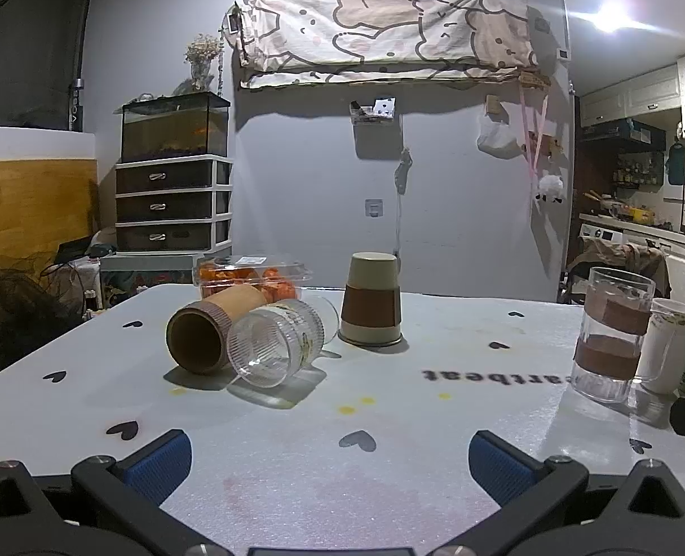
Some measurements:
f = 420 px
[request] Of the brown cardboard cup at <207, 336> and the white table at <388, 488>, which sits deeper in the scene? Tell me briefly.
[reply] It would be the brown cardboard cup.
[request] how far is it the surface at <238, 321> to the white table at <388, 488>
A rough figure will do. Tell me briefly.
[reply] Estimated: 20 centimeters.
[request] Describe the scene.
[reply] A white table holds several cups and glasses, some lying on their sides, and a clear container of orange-red items. Behind it are a pale wall, a drawer unit with a tank on top, and a kitchen area to the right. Two dark gripper fingers with blue pads reach in from the bottom.
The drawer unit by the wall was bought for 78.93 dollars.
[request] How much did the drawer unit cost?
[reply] 78.93 dollars
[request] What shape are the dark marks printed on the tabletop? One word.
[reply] Heart
